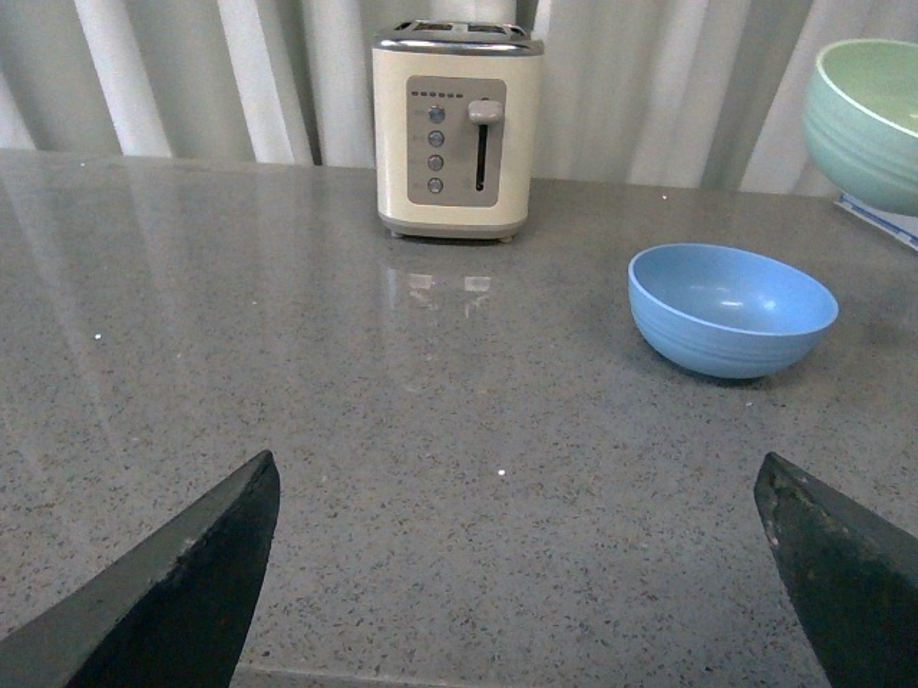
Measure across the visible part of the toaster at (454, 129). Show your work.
Real size ≈ 14.8 cm
Opposite edges: (374, 126), (534, 133)
Size in the image = √((534 − 374)² + (133 − 126)²) = 160 px
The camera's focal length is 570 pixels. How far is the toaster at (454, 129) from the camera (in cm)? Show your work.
Distance from the camera = focal length × real size / size in the image = 570 × 14.8 / 160 = 52.7 cm
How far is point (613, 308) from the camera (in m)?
0.48
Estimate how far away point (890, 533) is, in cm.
7.8
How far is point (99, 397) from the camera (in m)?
0.35
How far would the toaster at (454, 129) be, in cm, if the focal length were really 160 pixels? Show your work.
Distance from the camera = focal length × real size / size in the image = 160 × 14.8 / 160 = 14.8 cm
